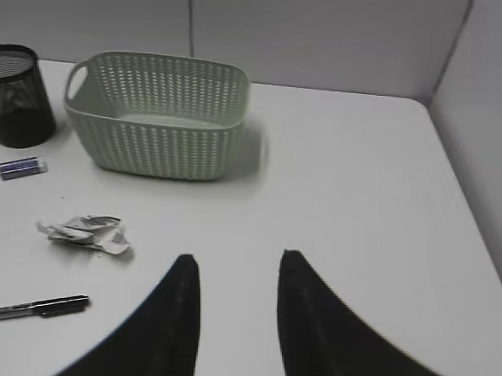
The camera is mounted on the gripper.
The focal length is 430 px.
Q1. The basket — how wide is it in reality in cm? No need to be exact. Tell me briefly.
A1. Around 20 cm, I'd say.

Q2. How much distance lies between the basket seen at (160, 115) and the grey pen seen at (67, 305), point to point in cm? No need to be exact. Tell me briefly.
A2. Around 31 cm, point to point.

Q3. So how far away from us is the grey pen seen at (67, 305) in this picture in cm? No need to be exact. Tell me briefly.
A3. Somewhere near 40 cm.

